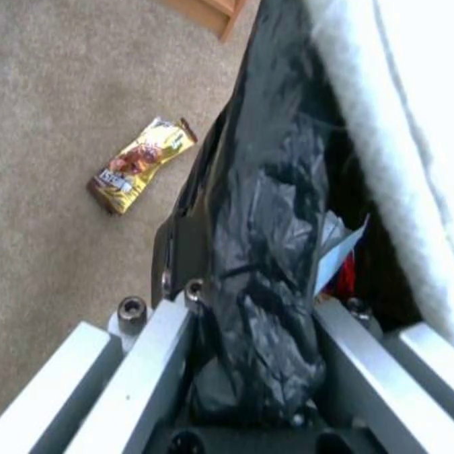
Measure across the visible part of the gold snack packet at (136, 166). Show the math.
Physical size ≈ 19.3 cm
Opposite edges: (100, 202), (184, 120)
Apparent size = sqrt((184 - 100)^2 + (202 - 120)^2) = 117 px
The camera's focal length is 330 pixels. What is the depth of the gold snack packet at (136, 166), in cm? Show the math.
Distance from the camera = focal length * physical size / apparent size = 330 * 19.3 / 117 = 54.4 cm
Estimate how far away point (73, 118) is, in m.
0.566
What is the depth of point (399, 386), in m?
0.065
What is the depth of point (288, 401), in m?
0.070
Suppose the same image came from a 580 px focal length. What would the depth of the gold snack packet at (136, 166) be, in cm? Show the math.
Distance from the camera = focal length * physical size / apparent size = 580 * 19.3 / 117 = 95.7 cm
